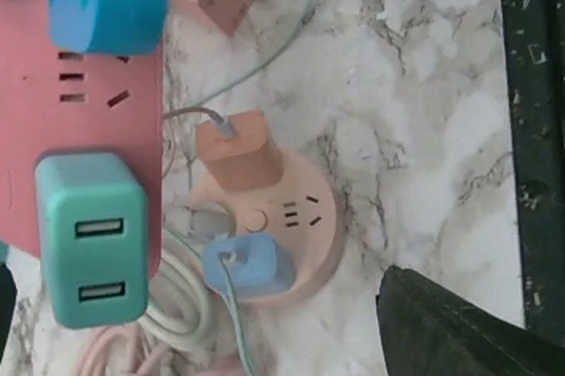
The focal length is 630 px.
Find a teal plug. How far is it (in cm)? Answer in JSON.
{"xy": [90, 200], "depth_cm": 16.2}
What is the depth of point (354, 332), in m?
0.39
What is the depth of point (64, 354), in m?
0.47
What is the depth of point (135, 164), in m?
0.20
